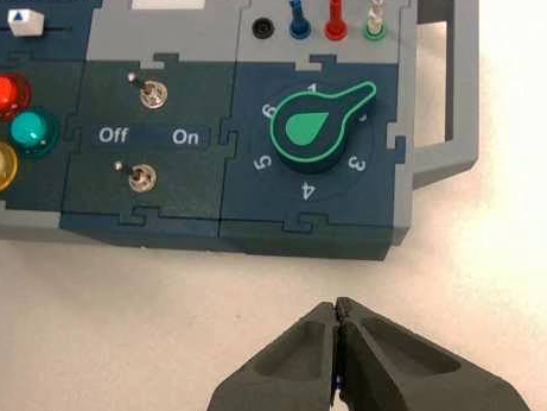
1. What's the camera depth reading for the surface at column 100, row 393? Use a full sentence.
The camera sees the surface at column 100, row 393 at a depth of 14.9 inches.
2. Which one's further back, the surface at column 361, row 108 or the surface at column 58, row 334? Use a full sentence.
Of the two, the surface at column 361, row 108 and the surface at column 58, row 334, the farther is the surface at column 58, row 334.
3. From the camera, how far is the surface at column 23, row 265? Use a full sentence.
The camera depth at the surface at column 23, row 265 is 16.2 inches.
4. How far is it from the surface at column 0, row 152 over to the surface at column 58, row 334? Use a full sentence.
Measured in 3D, the distance from the surface at column 0, row 152 to the surface at column 58, row 334 is 5.8 inches.
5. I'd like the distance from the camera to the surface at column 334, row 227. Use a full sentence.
The estimated depth of the surface at column 334, row 227 from the camera is 11.3 inches.
